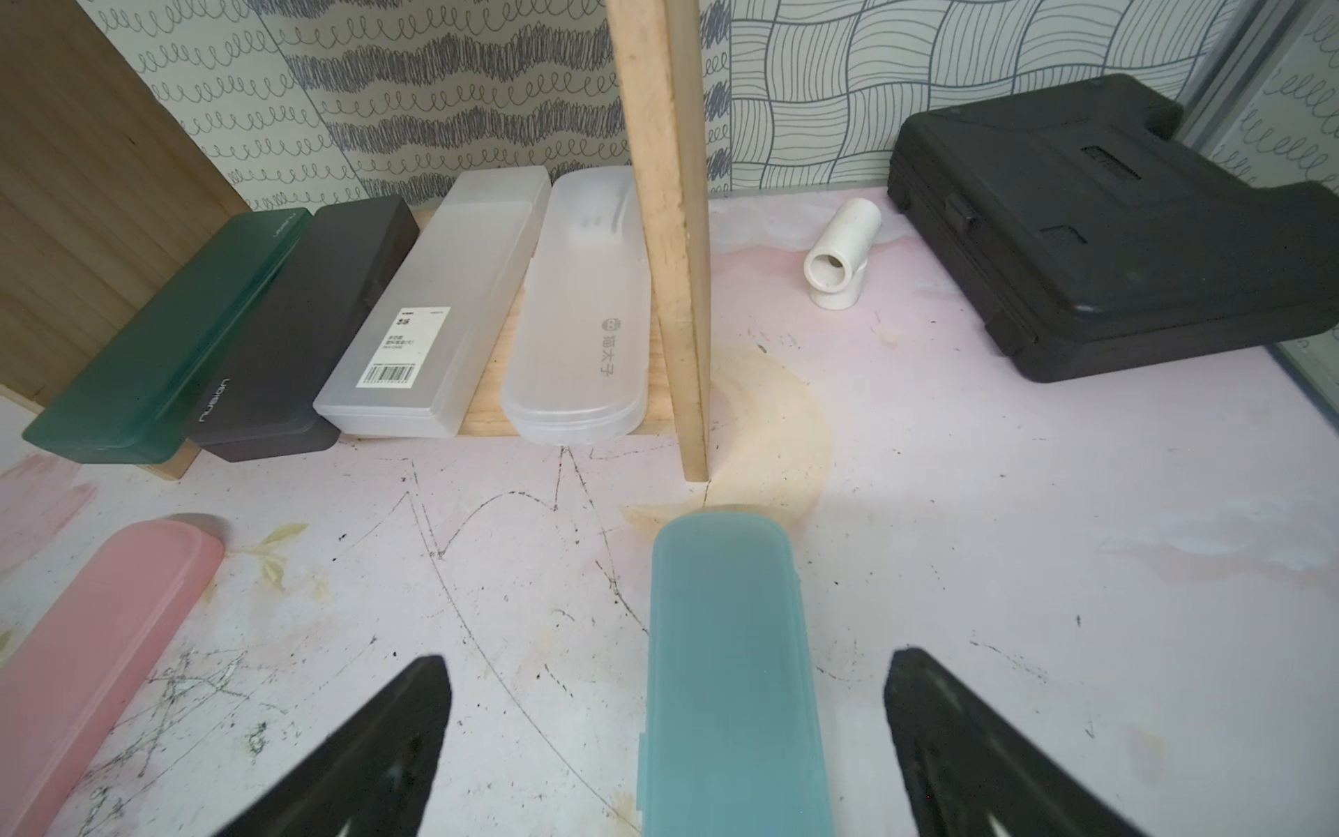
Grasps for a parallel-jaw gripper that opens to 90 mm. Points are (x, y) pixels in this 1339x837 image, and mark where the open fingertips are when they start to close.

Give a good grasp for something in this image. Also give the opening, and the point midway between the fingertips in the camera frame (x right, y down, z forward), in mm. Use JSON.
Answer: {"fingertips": [[793, 263], [891, 268]], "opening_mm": 68, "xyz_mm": [131, -99, 345]}

